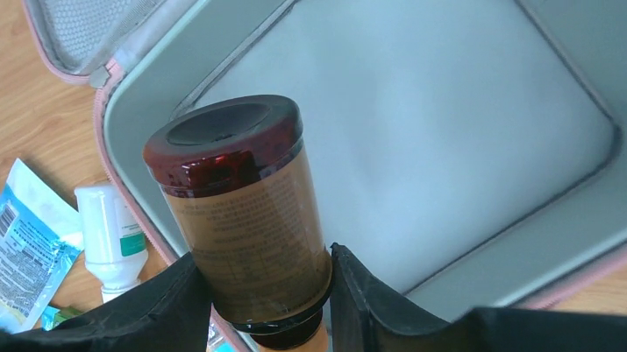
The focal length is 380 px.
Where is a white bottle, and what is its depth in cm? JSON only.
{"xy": [117, 254], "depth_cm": 27.5}
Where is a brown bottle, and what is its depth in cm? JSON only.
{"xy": [224, 157], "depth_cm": 9.3}
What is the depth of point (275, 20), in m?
0.252
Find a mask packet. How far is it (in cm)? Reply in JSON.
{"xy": [29, 245], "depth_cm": 32.3}
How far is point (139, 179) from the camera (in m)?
0.224
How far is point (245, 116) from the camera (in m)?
0.108
